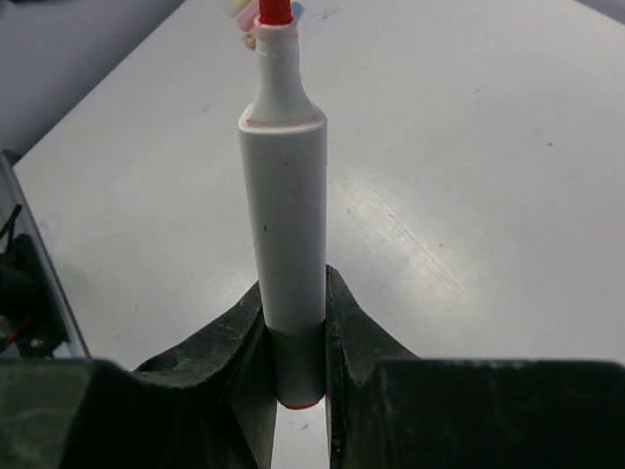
Prompt: Depth estimate for the point at x=97, y=345, please. Answer in meters. Just the number.
Response: 0.589

Prompt: What depth would a depth sensor at the camera report for the point at x=337, y=346 (meters)? Just the number.
Response: 0.086

Prompt: From where this photo was taken, how far away is the point at x=561, y=172 (meters)? Just the number.
Response: 0.445

Prompt: Work out how far the point at x=8, y=94 is from the camera's viewpoint. Answer in meters. Just the number.
Response: 0.730

Prompt: The point at x=390, y=312 is how far from the camera (meters)? Just the number.
Response: 0.464

Prompt: From the point at x=337, y=346, how far is the point at x=561, y=172 (meters)? Just the number.
Response: 0.438

Prompt: Give me the range from the camera to the point at x=479, y=74. Answer in meters. Just the number.
Response: 0.511

Prompt: What is the distance between the camera and the point at x=439, y=162 (meters)? Just the number.
Response: 0.495

